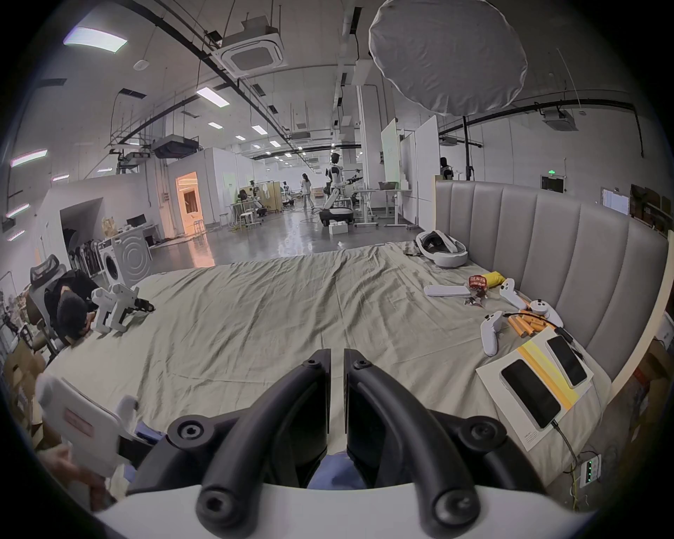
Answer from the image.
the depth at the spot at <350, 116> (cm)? Roughly 555.1 centimeters from the viewpoint.
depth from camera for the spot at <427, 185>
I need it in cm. 268.7 centimeters or so.
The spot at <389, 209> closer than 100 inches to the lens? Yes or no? No
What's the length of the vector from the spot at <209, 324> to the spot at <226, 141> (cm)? 820.3 centimeters or so.
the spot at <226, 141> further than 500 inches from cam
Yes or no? No
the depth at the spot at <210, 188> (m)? About 5.630 meters from the camera.
